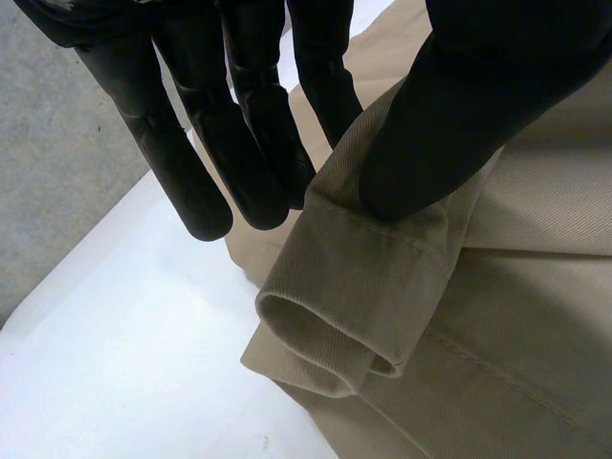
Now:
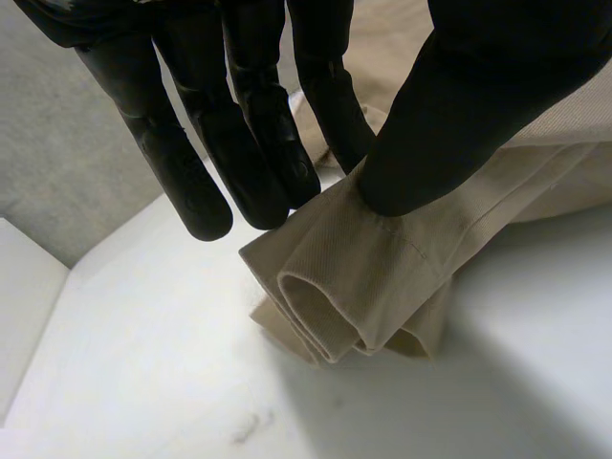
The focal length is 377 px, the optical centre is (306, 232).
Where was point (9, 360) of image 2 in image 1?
out of view
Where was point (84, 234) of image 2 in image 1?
[8, 289]
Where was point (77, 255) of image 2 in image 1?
[5, 313]
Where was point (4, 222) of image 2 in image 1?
out of view
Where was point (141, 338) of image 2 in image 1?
[84, 414]
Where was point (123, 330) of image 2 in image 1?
[65, 405]
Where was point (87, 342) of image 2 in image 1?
[26, 424]
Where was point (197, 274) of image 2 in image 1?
[135, 332]
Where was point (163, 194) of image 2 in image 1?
[90, 231]
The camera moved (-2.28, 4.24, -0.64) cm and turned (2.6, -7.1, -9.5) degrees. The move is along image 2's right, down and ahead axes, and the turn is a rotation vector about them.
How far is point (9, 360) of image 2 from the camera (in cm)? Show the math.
In image 1: out of view, so can't triangulate
Depth by eye ≈ 43.1 cm
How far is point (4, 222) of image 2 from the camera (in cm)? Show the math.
In image 1: out of view, so can't triangulate
Depth by eye ≈ 60.4 cm
